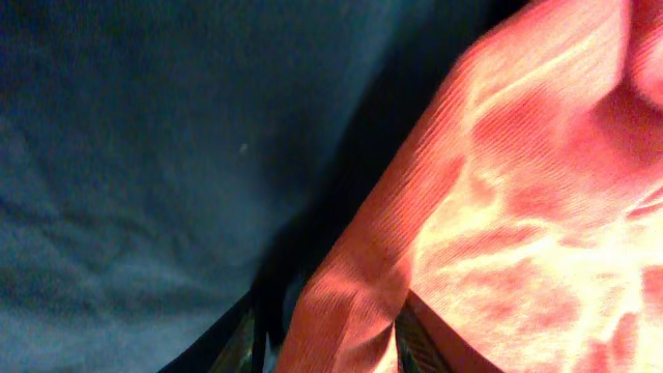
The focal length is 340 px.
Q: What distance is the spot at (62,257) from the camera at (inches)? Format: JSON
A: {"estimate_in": 2.8}
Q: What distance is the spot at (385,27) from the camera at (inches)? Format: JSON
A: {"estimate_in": 2.8}
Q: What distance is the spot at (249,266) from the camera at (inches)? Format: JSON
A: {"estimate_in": 3.2}
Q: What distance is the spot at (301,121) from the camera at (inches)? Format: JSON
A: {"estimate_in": 2.9}
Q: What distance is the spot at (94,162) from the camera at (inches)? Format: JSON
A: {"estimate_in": 2.6}
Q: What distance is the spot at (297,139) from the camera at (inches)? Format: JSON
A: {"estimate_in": 2.9}
